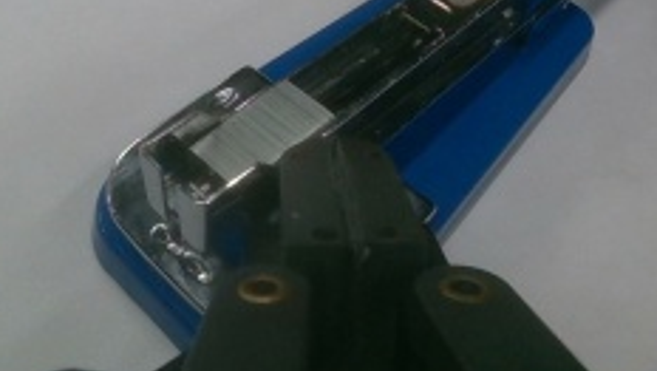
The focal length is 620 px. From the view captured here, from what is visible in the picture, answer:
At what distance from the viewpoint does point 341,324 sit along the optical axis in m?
0.076

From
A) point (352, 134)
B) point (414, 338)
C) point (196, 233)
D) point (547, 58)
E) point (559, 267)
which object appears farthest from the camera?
point (547, 58)

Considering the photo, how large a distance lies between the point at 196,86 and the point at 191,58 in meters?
0.010

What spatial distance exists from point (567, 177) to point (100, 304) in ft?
0.357

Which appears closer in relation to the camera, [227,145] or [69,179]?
[227,145]

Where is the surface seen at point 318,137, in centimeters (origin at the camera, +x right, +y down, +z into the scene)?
(-0.2, -0.8, 10.1)

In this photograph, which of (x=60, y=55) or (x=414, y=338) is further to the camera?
(x=60, y=55)

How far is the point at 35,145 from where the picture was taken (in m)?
0.137

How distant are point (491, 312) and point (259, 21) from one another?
0.123 metres

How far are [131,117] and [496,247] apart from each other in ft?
0.292

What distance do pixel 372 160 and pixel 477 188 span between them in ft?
0.180

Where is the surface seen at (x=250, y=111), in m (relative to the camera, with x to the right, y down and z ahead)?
(-0.013, -0.012, 0.102)

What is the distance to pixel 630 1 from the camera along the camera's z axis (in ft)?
0.627

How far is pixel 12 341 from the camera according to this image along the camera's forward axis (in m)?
0.112

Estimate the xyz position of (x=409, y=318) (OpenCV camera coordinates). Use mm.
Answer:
(9, 15, 72)

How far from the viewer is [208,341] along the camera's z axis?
0.202 ft

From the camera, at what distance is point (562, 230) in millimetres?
142

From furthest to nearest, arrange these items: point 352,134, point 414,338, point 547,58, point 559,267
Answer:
1. point 547,58
2. point 559,267
3. point 352,134
4. point 414,338

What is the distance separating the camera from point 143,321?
11.8 centimetres

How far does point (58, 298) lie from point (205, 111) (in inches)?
1.94

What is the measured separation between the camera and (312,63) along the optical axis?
0.116 meters

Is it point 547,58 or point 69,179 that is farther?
point 547,58

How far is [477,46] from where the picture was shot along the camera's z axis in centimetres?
13.8
